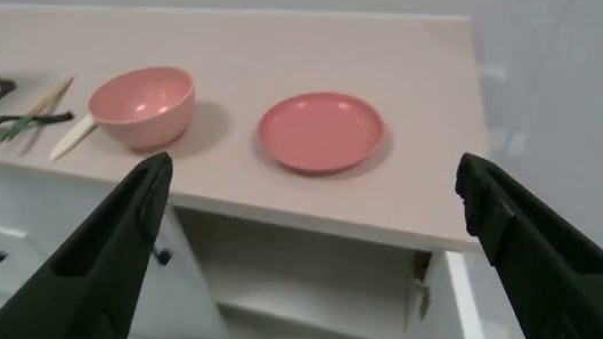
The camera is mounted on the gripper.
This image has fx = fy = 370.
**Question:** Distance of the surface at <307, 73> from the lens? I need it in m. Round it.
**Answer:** 0.63 m

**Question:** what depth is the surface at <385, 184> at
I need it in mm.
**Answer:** 437 mm

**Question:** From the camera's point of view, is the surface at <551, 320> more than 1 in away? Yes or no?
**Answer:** yes

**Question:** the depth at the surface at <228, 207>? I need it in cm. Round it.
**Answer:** 44 cm

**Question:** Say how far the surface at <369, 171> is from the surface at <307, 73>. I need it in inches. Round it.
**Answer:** 10 in

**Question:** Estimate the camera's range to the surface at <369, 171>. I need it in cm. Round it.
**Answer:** 45 cm

